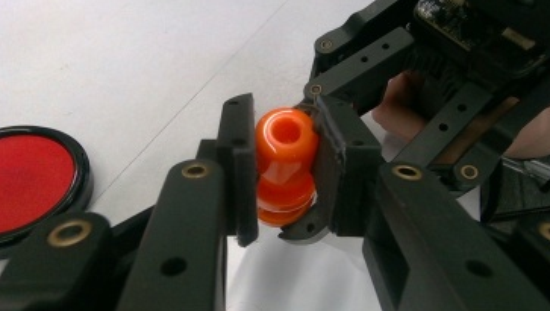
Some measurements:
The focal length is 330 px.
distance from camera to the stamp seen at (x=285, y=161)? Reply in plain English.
It's about 3.7 inches away.
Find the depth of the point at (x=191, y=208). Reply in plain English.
Depth: 2.4 inches.
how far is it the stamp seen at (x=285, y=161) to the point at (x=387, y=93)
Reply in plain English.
approx 4.4 inches
